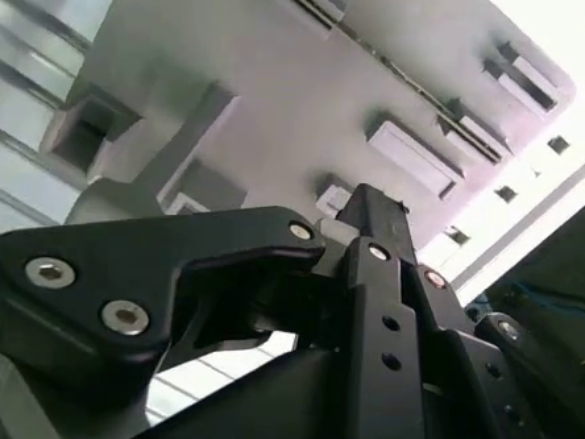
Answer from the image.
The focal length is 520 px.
Prompt: Estimate the distance from the camera to the point at (576,120). [millimeters] Answer in a sentence.
Response: In this image, the depth of the point at (576,120) is roughly 278 mm.

Prompt: How far from the camera would you say the point at (444,319) is, in millimeters? Answer in a sentence.
Response: The z-distance from the camera to the point at (444,319) is 111 mm.

Prompt: Which is the far one, the point at (141,195) or the point at (322,20)? Answer in a sentence.
Response: As for the point at (141,195) and the point at (322,20), the farther away is the point at (322,20).

